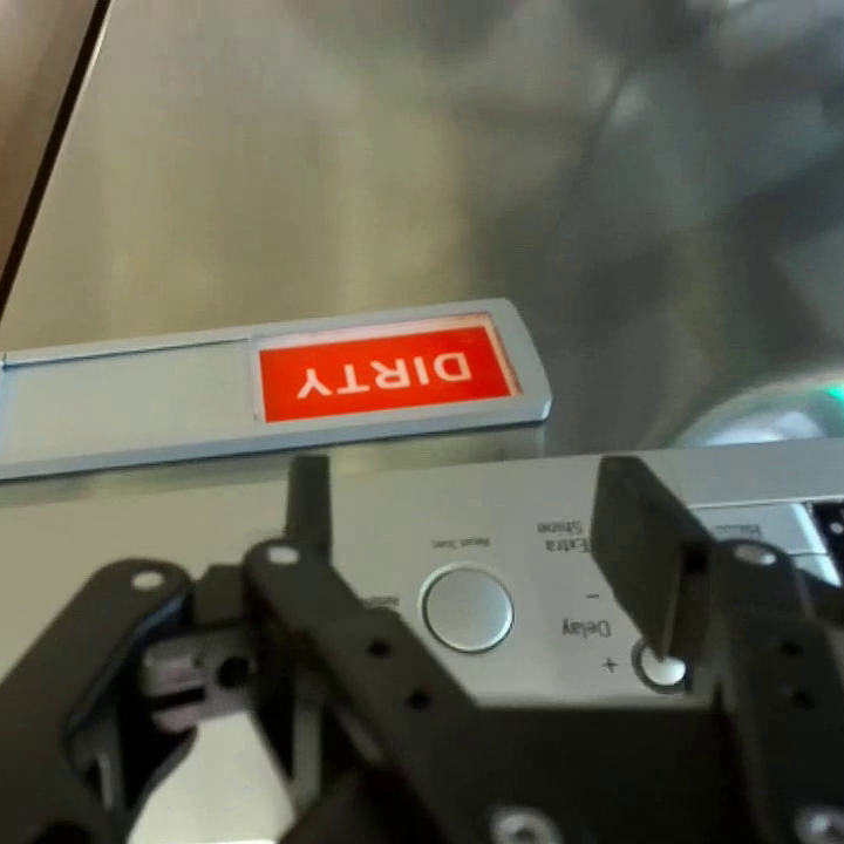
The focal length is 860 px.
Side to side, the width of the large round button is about 21 millimeters.
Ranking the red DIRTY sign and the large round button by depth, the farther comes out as the red DIRTY sign.
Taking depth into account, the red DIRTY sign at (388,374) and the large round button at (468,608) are 87 millimeters apart.
